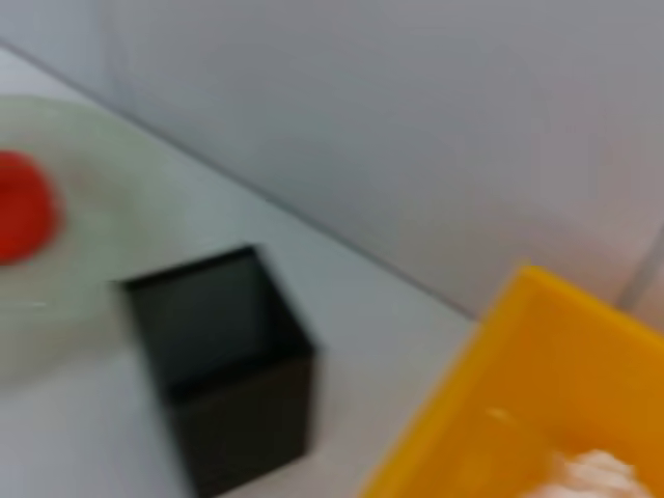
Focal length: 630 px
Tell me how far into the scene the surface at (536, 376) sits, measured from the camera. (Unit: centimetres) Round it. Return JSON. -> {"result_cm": 35}
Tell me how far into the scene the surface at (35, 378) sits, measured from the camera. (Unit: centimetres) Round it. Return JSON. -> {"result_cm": 37}
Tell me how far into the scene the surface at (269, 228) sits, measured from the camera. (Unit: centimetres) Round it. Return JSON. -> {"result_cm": 47}
